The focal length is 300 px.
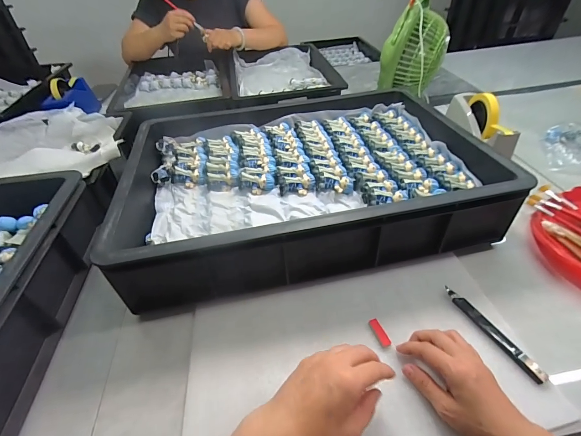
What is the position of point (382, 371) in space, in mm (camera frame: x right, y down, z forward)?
(85, 141, 279)

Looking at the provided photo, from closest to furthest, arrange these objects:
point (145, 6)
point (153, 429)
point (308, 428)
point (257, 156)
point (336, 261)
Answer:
point (308, 428)
point (153, 429)
point (336, 261)
point (257, 156)
point (145, 6)

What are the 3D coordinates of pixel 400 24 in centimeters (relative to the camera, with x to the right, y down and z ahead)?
(26.5, -46.4, 73.0)

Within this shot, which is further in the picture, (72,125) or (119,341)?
(72,125)

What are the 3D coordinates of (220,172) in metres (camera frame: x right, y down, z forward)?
(-0.130, -0.085, 0.561)

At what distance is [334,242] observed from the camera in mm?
448

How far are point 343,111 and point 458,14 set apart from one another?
1.30 m

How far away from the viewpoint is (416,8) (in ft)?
2.40

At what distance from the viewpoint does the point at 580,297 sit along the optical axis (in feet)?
1.40

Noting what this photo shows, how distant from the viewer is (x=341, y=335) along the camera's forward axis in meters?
0.40

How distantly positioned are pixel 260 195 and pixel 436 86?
0.77 m

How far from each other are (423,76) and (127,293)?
2.735 feet

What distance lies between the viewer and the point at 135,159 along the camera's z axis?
519 millimetres

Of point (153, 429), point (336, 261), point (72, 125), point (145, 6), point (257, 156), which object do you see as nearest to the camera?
point (153, 429)

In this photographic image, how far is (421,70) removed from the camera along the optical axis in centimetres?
78.4

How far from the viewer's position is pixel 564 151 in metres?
0.68

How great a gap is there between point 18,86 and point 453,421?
57.61 inches

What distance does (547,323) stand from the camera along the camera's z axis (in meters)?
0.39

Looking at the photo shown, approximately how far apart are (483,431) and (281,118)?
61.0 cm

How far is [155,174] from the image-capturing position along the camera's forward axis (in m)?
0.56

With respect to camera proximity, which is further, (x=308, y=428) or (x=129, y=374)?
(x=129, y=374)

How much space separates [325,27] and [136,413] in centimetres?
179.9

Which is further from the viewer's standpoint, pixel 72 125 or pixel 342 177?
pixel 72 125
